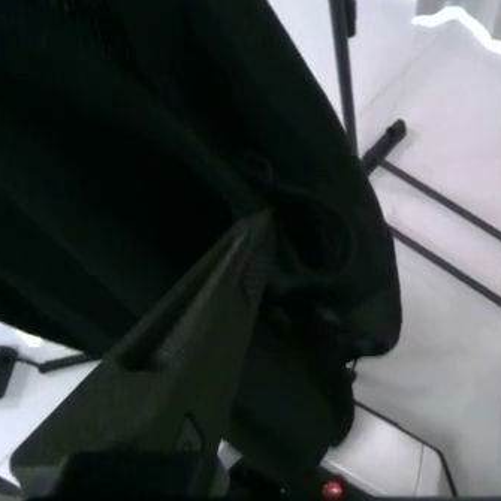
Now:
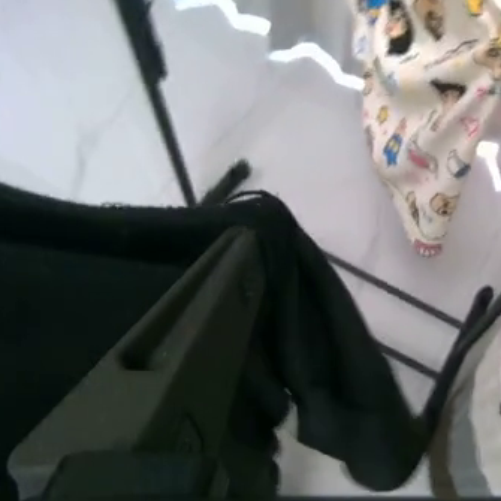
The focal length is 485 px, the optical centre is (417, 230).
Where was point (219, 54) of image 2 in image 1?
[374, 10]
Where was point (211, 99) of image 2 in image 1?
[367, 57]
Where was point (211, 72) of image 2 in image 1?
[367, 29]
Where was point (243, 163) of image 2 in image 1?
[400, 123]
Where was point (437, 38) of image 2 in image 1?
out of view
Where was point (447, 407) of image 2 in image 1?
out of view
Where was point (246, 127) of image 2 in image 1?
[400, 87]
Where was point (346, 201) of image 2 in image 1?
[500, 168]
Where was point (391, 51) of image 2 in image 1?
out of view
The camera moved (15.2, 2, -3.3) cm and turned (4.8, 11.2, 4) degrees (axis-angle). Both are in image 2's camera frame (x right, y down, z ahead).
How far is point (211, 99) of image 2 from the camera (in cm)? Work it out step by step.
Match in image 1: (367, 57)
Lens distortion: small
With the camera's turn undone = (367, 57) rotated by (-4.8, -11.2, -4) degrees = (260, 103)
Parallax in x = 260 - 211 = 49 px
Pixels from centre = 260 - 417 = -157 px
Depth = (focal length * move right - pixels from centre * move ahead) / parallax = (485 * 15.2 - (-157) * (-3.3)) / 49 = (7372 - 518.1) / 49 = 6853.9 / 49 = 139.9 cm
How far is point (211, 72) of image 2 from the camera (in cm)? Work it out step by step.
Match in image 1: (367, 29)
Lens distortion: small
With the camera's turn undone = (367, 29) rotated by (-4.8, -11.2, -4) degrees = (258, 75)
Parallax in x = 258 - 211 = 47 px
Pixels from centre = 258 - 417 = -159 px
Depth = (focal length * move right - pixels from centre * move ahead) / parallax = (485 * 15.2 - (-159) * (-3.3)) / 47 = (7372 - 524.7) / 47 = 6847.3 / 47 = 145.7 cm
